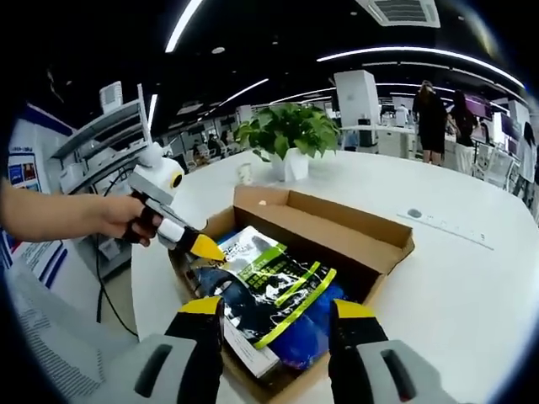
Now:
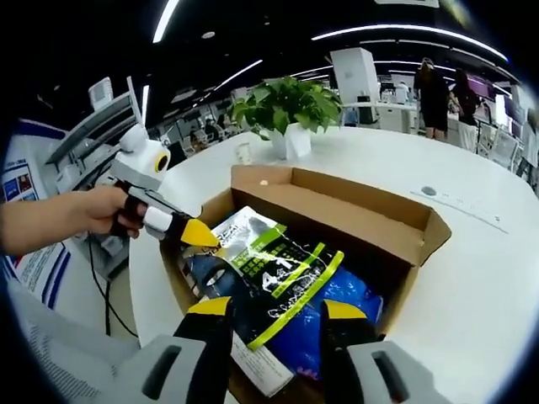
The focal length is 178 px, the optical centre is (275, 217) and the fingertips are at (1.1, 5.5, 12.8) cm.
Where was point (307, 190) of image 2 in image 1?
[301, 212]
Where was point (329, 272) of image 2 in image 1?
[324, 285]
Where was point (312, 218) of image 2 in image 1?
[305, 237]
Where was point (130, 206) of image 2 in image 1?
[146, 216]
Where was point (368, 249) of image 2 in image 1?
[351, 264]
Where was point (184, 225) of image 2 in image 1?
[195, 238]
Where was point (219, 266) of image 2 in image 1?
[225, 278]
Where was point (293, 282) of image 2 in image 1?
[292, 293]
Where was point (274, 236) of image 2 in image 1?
[275, 254]
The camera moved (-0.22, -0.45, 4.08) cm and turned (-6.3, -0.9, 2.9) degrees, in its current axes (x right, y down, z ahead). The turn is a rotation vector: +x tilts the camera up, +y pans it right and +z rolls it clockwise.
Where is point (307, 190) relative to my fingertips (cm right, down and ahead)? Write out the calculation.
In image 1: (301, 212)
Lens distortion: small
Corrected for the turn = (301, 212) rotated by (6.3, 0.9, -2.9) degrees = (303, 191)
Shift in x = 303 - 307 = -4 px, too small to triangulate
Estimated depth ~ 35.0 cm
Right of the camera = (x - centre x) * depth / focal length = (307 - 275) * 35.0 / 178 = 6.3 cm
Down from the camera = (y - centre y) * depth / focal length = (190 - 217) * 35.0 / 178 = -5.3 cm
From the fingertips = (right, down, depth) - fingertips = (6.3, -5.3, 35.0) - (1.1, 5.5, 12.8) = (5.2, -10.8, 22.2) cm
If I closed now, would that point be between the fingertips? no
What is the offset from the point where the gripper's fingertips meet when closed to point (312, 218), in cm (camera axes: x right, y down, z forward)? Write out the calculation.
In image 1: (305, 237)
Lens distortion: small
Corrected for the turn = (305, 237) rotated by (6.3, 0.9, -2.9) degrees = (308, 216)
Shift in x = 308 - 312 = -4 px, too small to triangulate
Estimated depth ~ 18.2 cm
Right of the camera = (x - centre x) * depth / focal length = (312 - 275) * 18.2 / 178 = 3.8 cm
Down from the camera = (y - centre y) * depth / focal length = (218 - 217) * 18.2 / 178 = 0.1 cm
From the fingertips = (right, down, depth) - fingertips = (3.8, 0.1, 18.2) - (1.1, 5.5, 12.8) = (2.7, -5.4, 5.4) cm
If I closed now, would that point be between the fingertips? no
